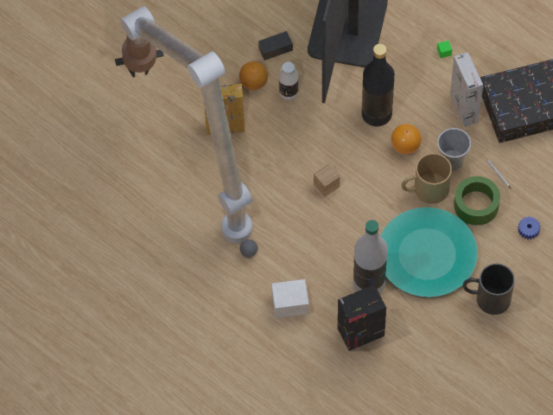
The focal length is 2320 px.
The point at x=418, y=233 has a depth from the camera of 5.53m.
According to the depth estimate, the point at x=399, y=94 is 5.72m from the camera.
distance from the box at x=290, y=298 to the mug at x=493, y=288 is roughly 0.48m
